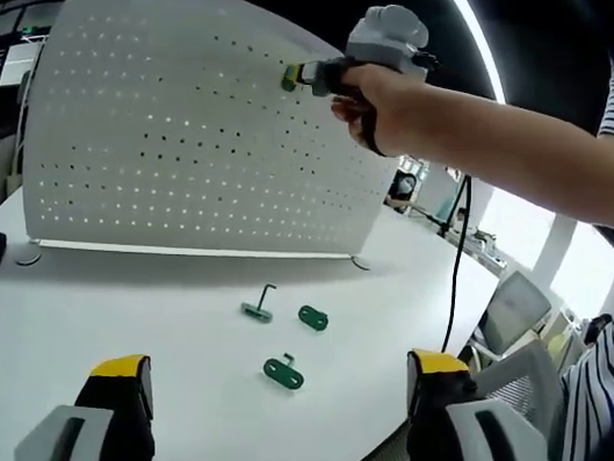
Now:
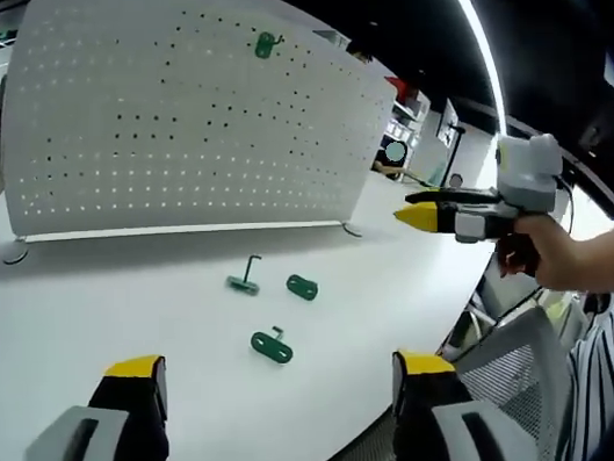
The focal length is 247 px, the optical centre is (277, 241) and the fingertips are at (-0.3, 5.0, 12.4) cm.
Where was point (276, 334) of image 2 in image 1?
[288, 361]
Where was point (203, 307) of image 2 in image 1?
[217, 331]
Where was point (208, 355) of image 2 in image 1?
[220, 378]
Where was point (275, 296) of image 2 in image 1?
[287, 325]
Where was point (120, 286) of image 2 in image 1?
[134, 303]
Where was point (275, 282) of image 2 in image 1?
[288, 312]
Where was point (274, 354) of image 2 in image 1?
[286, 381]
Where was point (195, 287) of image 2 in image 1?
[208, 311]
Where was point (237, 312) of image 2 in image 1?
[249, 339]
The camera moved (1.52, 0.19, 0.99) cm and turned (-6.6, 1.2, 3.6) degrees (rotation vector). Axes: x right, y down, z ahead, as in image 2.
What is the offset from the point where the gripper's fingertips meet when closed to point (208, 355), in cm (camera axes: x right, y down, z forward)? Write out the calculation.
Match in image 1: (220, 378)
Lens distortion: too large to triangulate
Depth by eye ≈ 21.5 cm
Right of the camera ≈ -6.8 cm
Down from the camera ≈ 11.2 cm
Offset = (right, down, depth) - fingertips = (-6.8, 11.2, 21.5) - (-0.3, 5.0, 12.4) = (-6.5, 6.2, 9.1) cm
If I closed now, would that point be between the fingertips? no
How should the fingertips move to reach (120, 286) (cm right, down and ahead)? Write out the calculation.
Match in image 1: (134, 303)
Lens distortion: too large to triangulate
Depth by eye ≈ 24.9 cm
Right of the camera ≈ -18.9 cm
Down from the camera ≈ 5.4 cm
Offset = (right, down, depth) - fingertips = (-18.9, 5.4, 24.9) - (-0.3, 5.0, 12.4) = (-18.6, 0.4, 12.5) cm
If I closed now, would that point be between the fingertips? no
